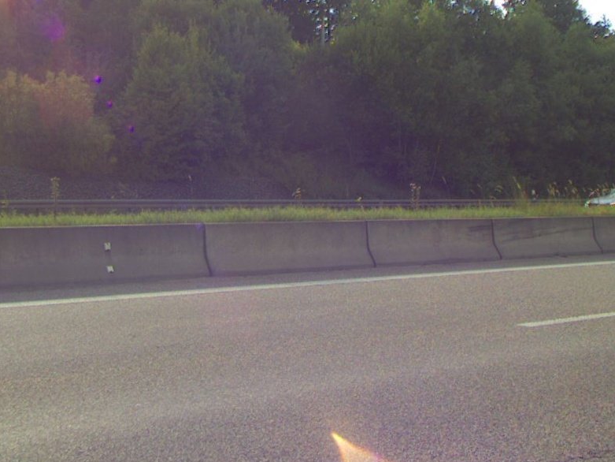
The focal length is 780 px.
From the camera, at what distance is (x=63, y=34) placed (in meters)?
51.5

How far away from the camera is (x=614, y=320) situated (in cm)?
906

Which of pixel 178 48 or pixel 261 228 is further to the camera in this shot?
pixel 178 48

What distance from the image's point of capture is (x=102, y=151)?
119 feet

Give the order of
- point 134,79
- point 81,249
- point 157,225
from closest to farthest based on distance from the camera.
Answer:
point 81,249 < point 157,225 < point 134,79

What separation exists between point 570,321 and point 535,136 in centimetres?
4764

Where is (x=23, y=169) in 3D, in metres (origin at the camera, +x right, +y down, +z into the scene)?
(-13.01, -2.69, 33.99)

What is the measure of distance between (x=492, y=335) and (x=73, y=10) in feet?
169

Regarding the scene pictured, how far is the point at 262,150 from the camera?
43859 mm

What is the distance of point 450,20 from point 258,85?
571 inches

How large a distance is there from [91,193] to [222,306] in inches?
1087

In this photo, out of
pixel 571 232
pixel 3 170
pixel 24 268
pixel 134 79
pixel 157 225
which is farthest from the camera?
pixel 134 79

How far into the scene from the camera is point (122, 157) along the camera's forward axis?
124 ft

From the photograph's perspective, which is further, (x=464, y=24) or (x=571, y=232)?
(x=464, y=24)

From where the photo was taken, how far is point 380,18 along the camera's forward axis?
155 ft

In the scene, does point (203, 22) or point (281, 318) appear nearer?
point (281, 318)

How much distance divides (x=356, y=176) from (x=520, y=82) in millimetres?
13744

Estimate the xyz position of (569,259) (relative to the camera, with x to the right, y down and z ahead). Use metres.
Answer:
(4.80, 0.48, 15.75)

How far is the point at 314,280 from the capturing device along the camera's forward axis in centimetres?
1152

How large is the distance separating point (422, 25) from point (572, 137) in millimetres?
15081

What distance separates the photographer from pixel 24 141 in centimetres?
3544

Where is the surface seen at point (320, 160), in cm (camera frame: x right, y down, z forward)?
(71, -405, 4695)

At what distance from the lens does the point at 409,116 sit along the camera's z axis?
45.8m
